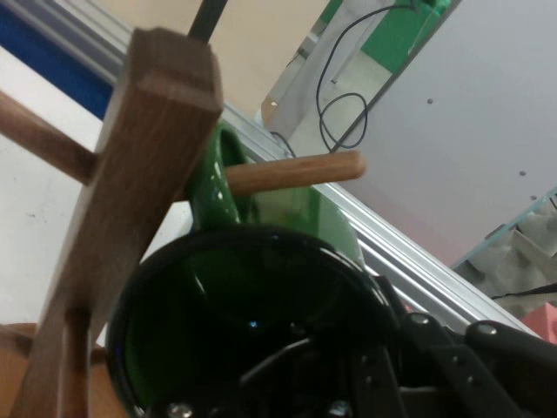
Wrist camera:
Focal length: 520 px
Input: Find the distance between the surface at [197, 246] and the camera. (Unit: inches) No need to be exact. Write numbers in words.
Output: Six inches
Input: I need the actual distance from the surface at [489, 273] to the surface at [386, 115], not the on-screen one. (Unit: inches) No need to be exact. Write numbers in words.
Output: Forty-three inches
Input: What's the depth of the surface at [170, 156] in this frame, in inches? No need to be exact. Write numbers in words.
Output: Five inches
Input: Distance of the surface at [533, 30] from the lens, in inches? No need to be exact. Write numbers in words.
Output: Twenty-eight inches
Input: camera to the surface at [455, 326] distance pls
(Unit: inches) No need to be exact. Write numbers in words.
Output: Thirty inches
Input: Which has the larger distance to the camera, the surface at [489, 273] or the surface at [386, 115]?
Output: The surface at [489, 273]
